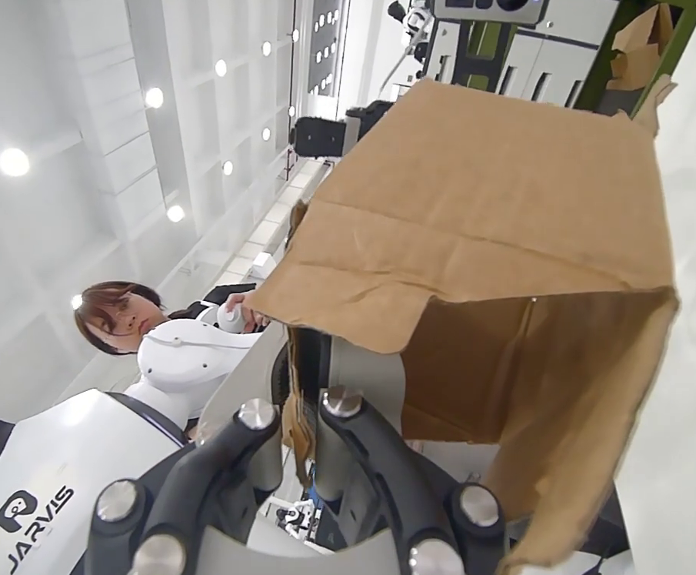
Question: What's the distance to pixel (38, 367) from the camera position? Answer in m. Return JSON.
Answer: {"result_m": 3.390}

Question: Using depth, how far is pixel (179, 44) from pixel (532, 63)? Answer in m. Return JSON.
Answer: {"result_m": 4.112}

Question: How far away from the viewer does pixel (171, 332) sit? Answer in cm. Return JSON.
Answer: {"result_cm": 48.8}

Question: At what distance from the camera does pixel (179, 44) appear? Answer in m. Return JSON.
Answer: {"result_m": 3.915}

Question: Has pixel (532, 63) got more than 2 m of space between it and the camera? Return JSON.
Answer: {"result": false}

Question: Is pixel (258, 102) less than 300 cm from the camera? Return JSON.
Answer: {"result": false}

